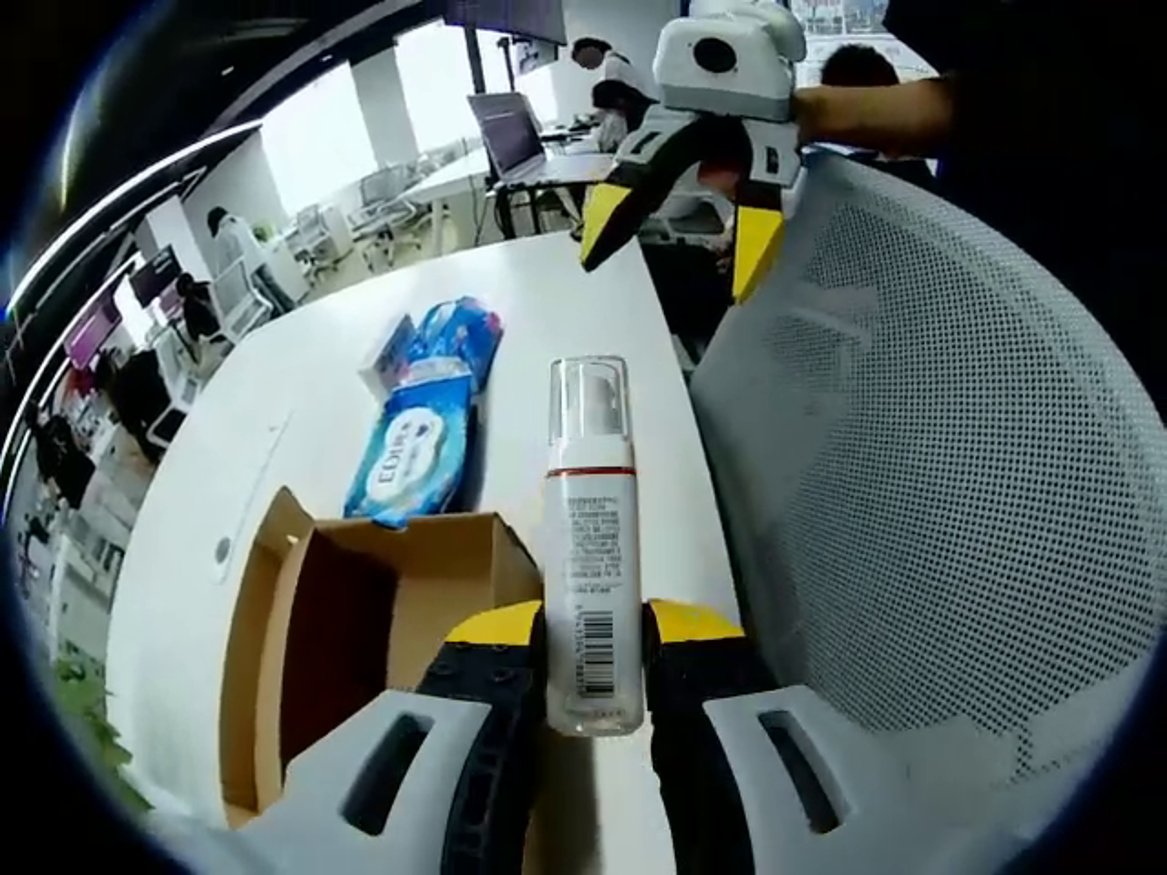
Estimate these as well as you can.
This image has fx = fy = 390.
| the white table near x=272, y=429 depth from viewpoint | 45 centimetres |
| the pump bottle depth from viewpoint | 10 centimetres |
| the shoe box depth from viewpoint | 21 centimetres |
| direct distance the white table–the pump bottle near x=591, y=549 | 61 centimetres |
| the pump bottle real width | 3 centimetres |
